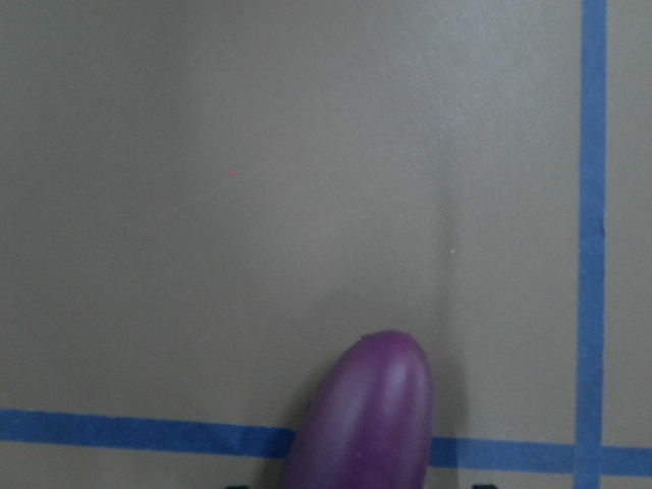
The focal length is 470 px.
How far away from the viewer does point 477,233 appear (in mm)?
165

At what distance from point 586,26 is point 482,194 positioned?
0.076 m

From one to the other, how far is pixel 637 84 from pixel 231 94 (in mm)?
148

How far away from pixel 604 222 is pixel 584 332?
4.0cm

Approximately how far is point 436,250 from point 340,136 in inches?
2.03

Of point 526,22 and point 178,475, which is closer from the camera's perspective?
point 178,475

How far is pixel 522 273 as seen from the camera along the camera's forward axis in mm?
165

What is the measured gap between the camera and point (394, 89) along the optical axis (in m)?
0.166

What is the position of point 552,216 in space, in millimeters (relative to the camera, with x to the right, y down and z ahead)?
(80, -11, 167)

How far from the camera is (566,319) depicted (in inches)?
6.49

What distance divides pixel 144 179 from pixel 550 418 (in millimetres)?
160

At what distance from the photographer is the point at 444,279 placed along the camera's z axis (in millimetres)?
163

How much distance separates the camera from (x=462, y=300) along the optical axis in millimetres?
162

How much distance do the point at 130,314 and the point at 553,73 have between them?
0.170m

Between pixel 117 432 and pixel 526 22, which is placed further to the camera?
pixel 526 22

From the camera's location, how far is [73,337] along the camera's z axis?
15.2 centimetres

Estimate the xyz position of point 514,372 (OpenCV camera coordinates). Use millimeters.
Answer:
(65, 43, 162)

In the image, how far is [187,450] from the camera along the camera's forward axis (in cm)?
15.2

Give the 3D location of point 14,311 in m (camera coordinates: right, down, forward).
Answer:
(-0.100, 0.021, 0.151)

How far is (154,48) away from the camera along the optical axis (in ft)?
0.528
